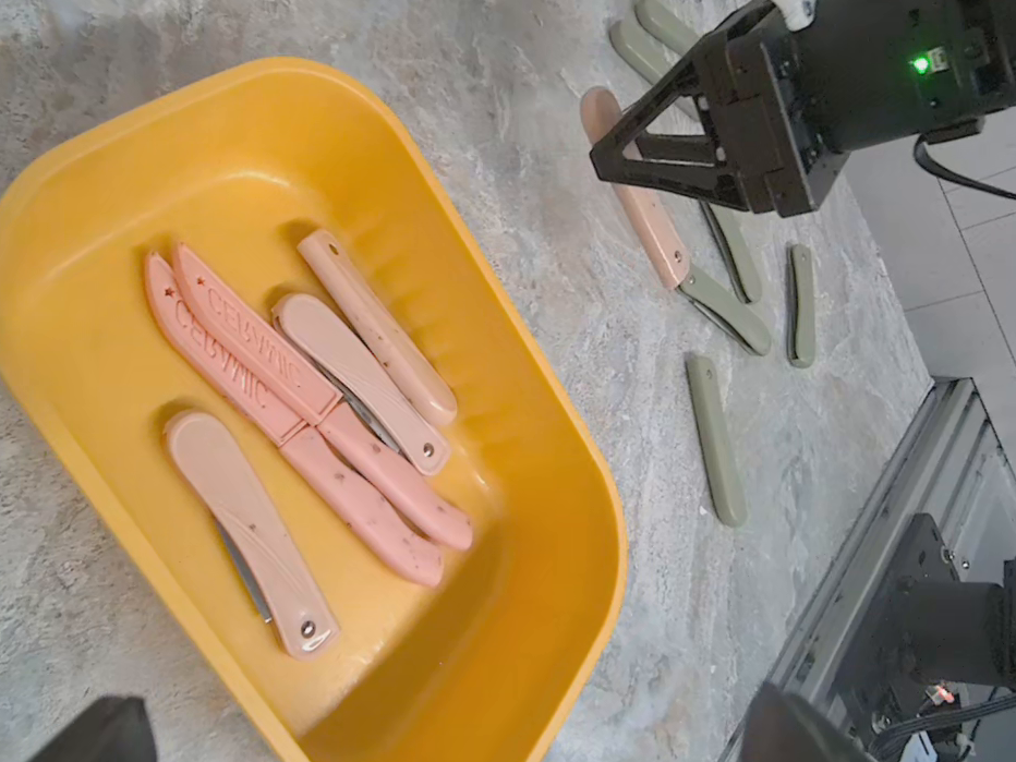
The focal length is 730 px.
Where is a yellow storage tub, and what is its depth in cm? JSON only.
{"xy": [413, 724], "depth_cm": 28.3}
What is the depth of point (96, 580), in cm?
24.1
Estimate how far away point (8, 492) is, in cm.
23.3
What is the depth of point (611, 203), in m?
0.451
